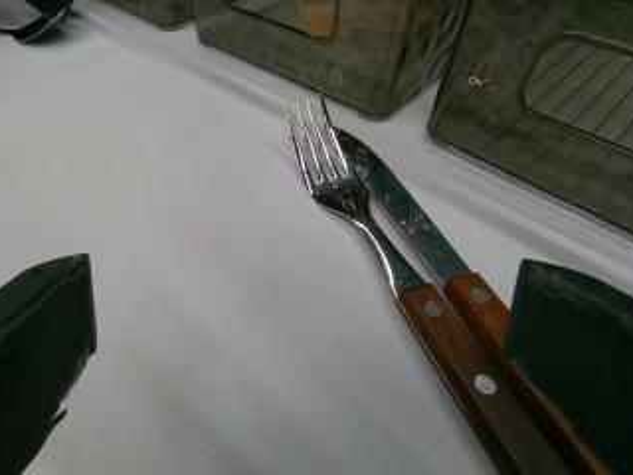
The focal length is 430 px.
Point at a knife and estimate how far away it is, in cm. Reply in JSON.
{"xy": [483, 311], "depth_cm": 13.7}
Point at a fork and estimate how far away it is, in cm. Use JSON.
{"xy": [519, 448], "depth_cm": 11.1}
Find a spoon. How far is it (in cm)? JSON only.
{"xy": [26, 34], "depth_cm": 30.0}
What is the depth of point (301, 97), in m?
0.239
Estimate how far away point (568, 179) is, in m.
0.170
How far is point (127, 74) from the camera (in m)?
0.265
